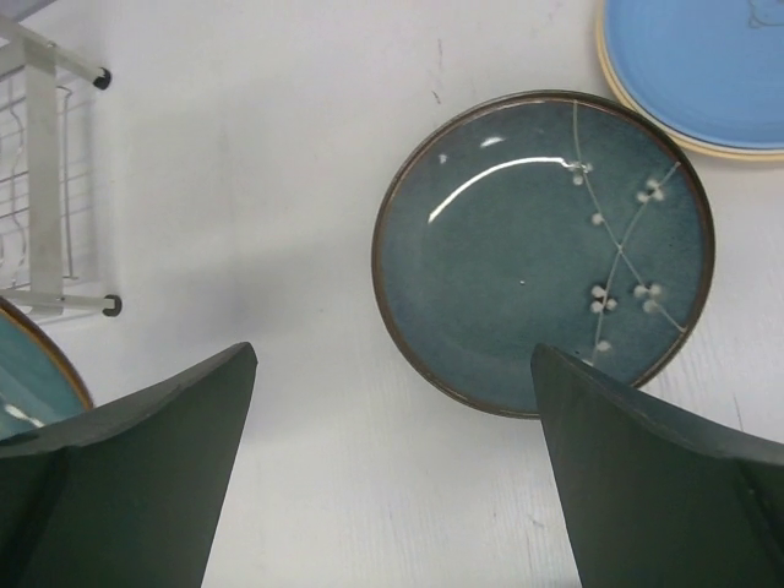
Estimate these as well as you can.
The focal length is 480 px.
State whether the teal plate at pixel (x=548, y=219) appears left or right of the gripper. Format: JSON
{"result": "right"}

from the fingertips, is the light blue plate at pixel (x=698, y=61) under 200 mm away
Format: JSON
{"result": false}

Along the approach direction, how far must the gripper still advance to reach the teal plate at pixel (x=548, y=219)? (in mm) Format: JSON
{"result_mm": 172}

